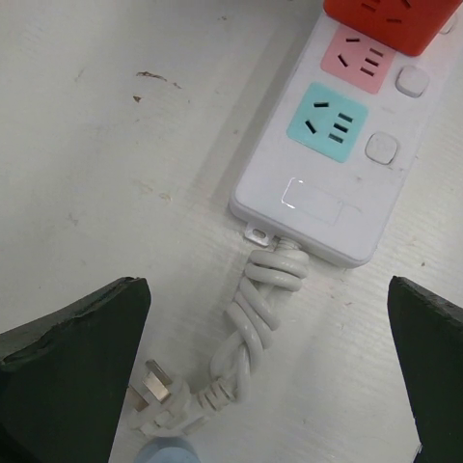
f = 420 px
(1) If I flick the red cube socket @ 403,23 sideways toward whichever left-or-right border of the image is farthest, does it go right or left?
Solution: left
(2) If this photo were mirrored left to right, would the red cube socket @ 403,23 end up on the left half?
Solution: yes
